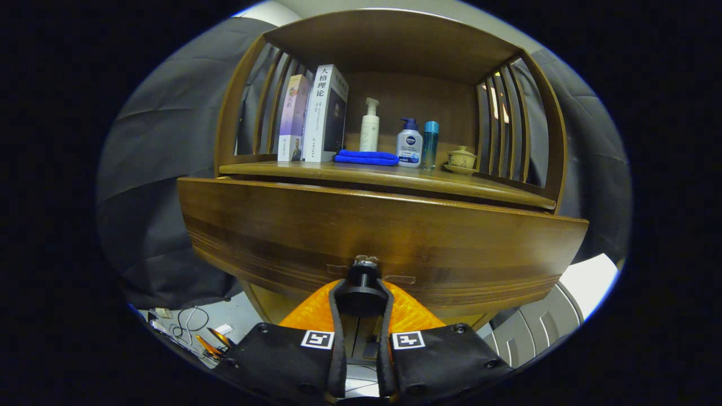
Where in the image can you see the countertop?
(395,176)

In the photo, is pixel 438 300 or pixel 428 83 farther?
pixel 428 83

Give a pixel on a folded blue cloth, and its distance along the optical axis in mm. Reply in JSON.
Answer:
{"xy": [365, 158], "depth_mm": 388}

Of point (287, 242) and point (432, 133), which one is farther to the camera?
point (432, 133)

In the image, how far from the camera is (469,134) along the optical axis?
1.655 feet

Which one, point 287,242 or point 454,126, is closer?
point 287,242

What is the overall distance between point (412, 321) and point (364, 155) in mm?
374

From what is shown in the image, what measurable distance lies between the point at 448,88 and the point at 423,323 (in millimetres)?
722

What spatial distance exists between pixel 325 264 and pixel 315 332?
87 mm

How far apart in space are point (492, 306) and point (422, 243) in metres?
0.14

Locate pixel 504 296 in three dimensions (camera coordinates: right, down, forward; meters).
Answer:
(0.161, 0.115, 0.146)

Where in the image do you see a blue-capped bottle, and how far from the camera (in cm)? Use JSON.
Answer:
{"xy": [409, 144], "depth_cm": 43.2}

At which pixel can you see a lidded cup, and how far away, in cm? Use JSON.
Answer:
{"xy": [462, 159], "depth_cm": 42.8}

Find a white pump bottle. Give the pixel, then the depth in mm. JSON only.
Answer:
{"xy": [369, 127], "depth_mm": 430}

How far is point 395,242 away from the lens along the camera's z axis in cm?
13.8

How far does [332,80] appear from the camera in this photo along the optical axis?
312 mm

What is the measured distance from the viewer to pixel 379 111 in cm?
53.2

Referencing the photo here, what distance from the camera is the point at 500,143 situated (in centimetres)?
34.0

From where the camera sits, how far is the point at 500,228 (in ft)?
0.41

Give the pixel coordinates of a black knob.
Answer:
(362, 285)

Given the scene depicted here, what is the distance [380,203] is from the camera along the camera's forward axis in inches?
5.07

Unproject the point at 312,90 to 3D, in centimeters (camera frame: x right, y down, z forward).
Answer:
(-11.7, -29.9, 30.8)

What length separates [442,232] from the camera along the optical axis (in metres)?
0.13
